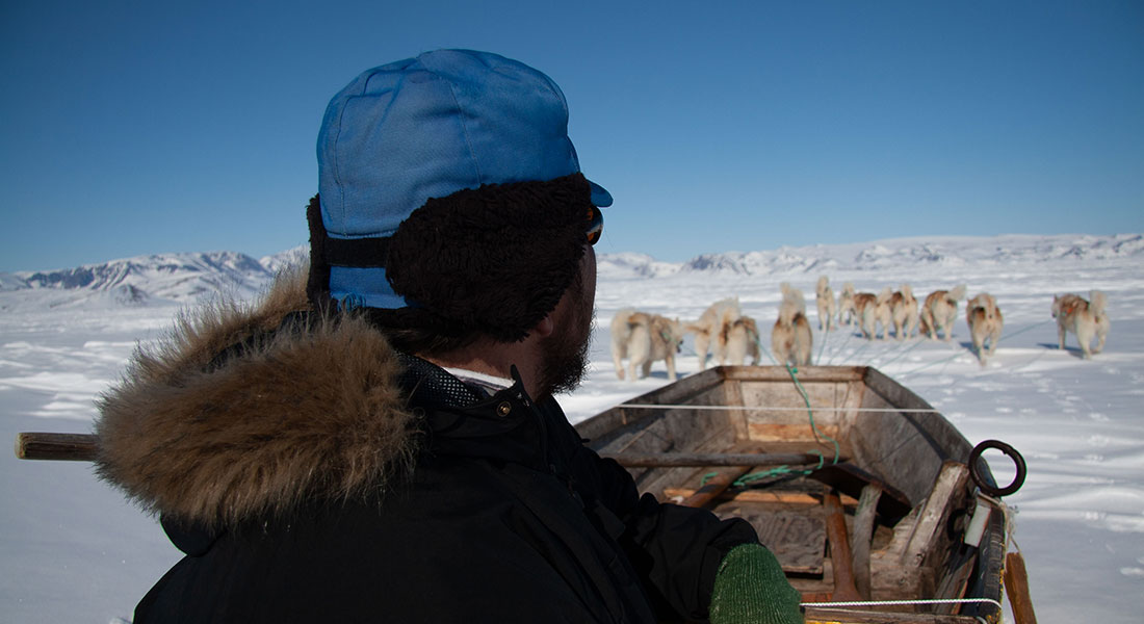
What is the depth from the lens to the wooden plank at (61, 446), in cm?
162.7
